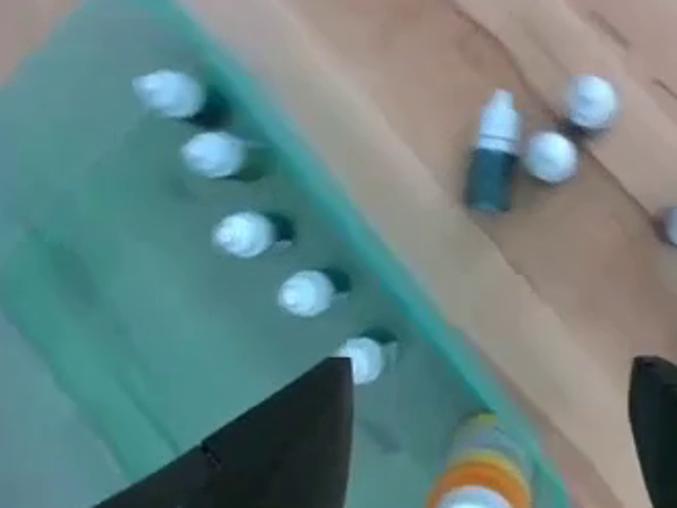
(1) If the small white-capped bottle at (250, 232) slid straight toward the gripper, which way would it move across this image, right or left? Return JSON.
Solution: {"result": "right"}
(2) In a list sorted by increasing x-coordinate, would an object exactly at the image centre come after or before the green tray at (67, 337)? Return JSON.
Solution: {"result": "after"}
